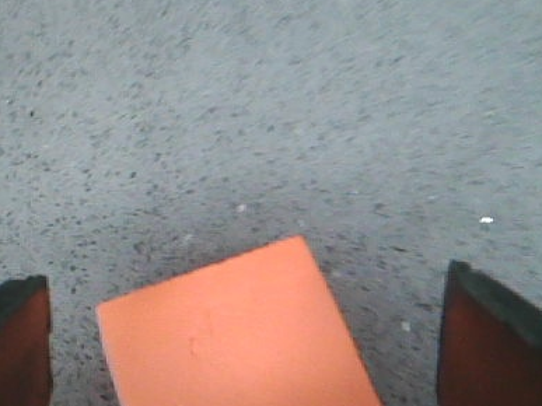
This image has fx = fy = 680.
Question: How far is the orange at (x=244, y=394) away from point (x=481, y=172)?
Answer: 15.7 cm

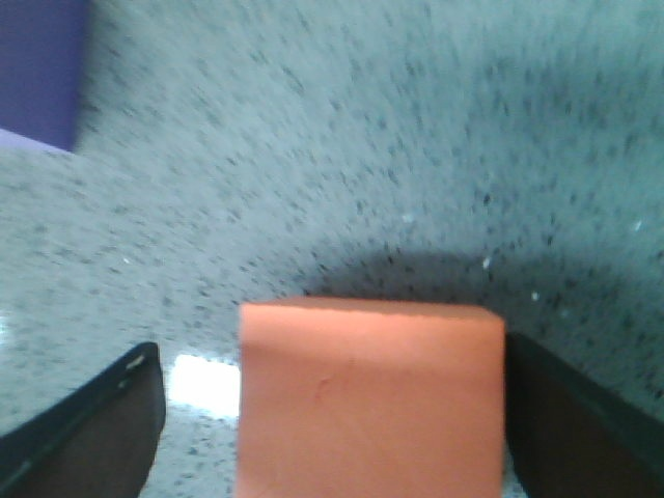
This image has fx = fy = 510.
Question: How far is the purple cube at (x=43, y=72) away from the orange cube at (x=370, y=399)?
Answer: 15.2 cm

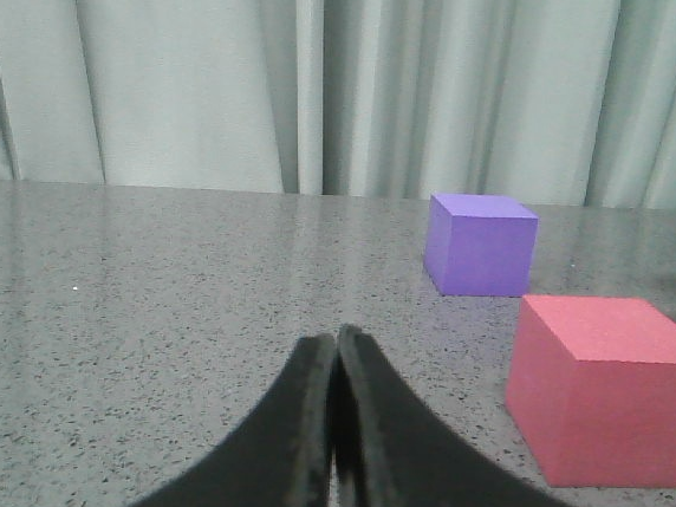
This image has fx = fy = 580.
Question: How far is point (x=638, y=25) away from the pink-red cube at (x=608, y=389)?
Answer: 55.5 cm

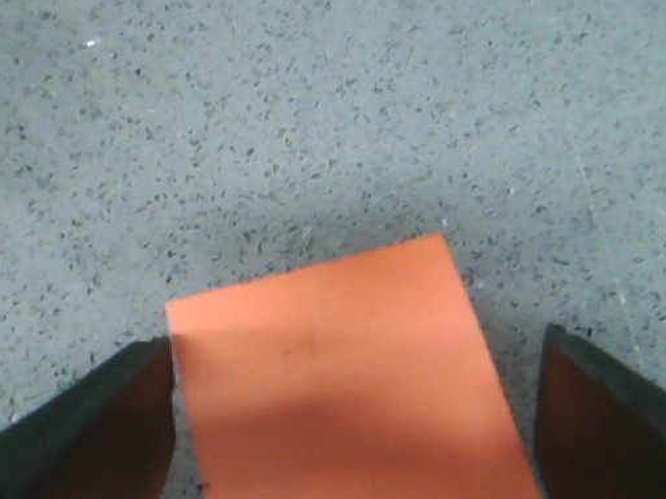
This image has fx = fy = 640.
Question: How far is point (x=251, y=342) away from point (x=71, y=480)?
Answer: 5.1 cm

